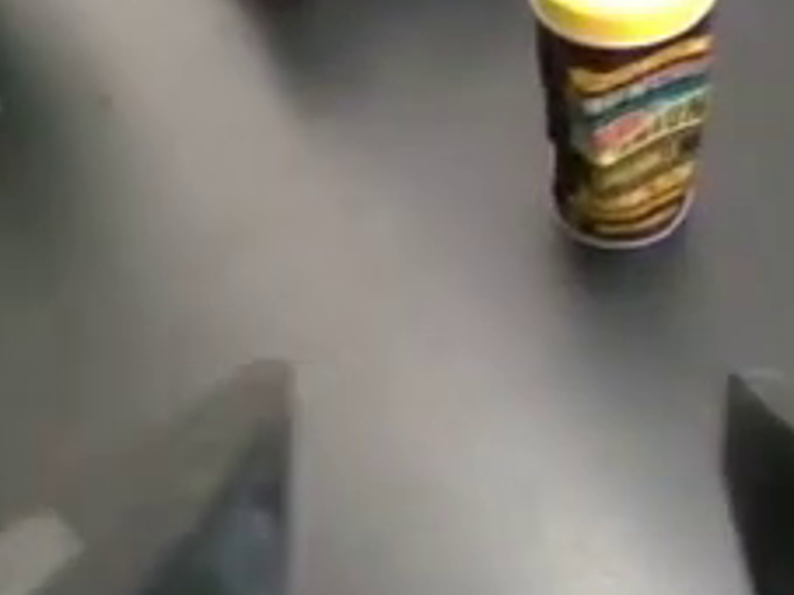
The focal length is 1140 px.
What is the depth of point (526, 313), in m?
0.39
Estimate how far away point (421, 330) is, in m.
0.39
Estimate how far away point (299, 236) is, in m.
0.42
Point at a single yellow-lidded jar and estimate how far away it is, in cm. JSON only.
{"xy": [620, 71], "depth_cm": 32.6}
